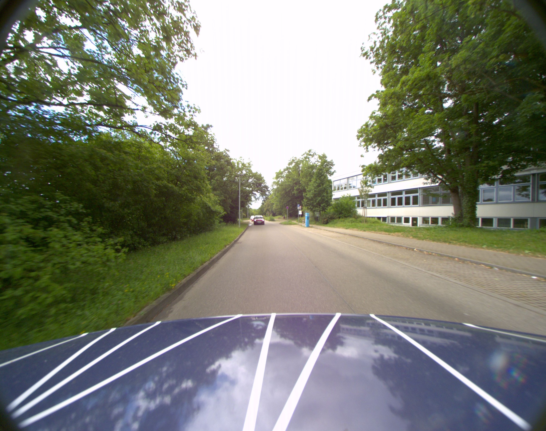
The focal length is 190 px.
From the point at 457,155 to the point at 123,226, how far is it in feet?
67.1

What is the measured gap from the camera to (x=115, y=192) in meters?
5.84

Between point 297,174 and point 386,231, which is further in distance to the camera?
point 297,174

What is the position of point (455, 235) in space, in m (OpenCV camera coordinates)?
(9.88, 0.98, 10.44)

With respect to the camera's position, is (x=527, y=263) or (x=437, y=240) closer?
(x=527, y=263)

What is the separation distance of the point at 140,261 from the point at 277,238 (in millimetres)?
8919

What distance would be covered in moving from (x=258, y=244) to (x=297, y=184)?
147ft

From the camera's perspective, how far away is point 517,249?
7126mm

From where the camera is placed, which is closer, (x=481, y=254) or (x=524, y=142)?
(x=481, y=254)

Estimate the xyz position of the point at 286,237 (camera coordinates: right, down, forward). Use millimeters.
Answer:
(956, 1461, 14334)

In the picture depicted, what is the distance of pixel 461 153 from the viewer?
1361cm

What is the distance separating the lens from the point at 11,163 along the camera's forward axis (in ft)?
12.9

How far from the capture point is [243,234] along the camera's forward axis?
17.1 metres

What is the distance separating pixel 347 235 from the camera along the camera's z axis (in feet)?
46.0

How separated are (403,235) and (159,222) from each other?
13.6m

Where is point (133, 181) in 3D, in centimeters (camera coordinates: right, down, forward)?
(-475, -121, 648)

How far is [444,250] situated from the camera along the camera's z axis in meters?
7.66

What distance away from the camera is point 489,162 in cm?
1355

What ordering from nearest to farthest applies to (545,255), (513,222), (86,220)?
(86,220) < (545,255) < (513,222)

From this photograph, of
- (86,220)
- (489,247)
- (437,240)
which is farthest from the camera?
(437,240)

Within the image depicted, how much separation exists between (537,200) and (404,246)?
61.0 ft

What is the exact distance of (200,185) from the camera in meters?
10.3

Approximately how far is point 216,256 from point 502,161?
19.4 meters
